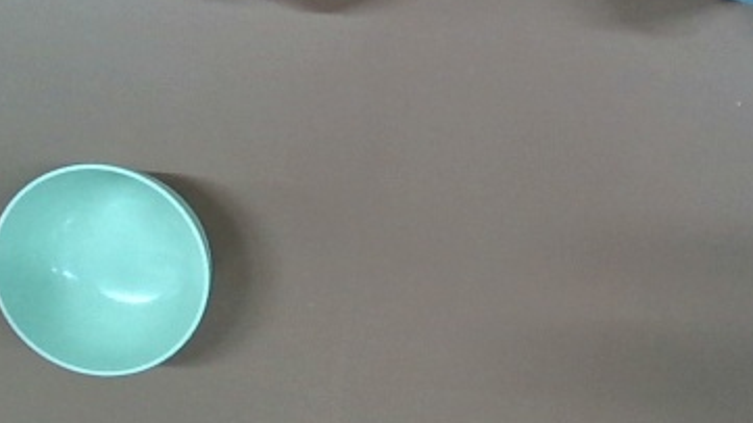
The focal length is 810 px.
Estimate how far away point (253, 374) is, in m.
0.557
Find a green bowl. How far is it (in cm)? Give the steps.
Pixel: (101, 255)
Edge pixels: (100, 165), (100, 374)
Span in the image = 374 - 165 = 209 px
Real span ~ 13.3 cm
Depth = focal length * real span / span in the image = 810 * 13.3 / 209 = 51.5 cm
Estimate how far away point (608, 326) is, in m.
0.549
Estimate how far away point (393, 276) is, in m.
0.545
